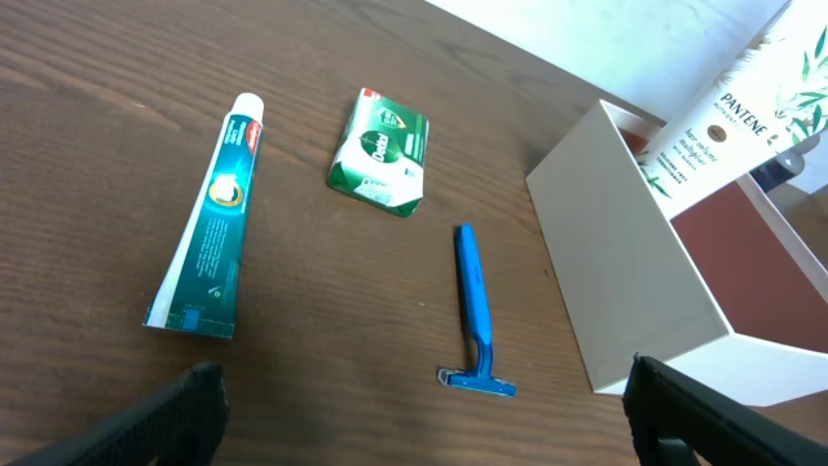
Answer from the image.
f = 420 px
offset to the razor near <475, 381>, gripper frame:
3.0 cm right, then 9.2 cm down, then 9.1 cm forward
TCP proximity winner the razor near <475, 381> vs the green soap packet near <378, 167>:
razor
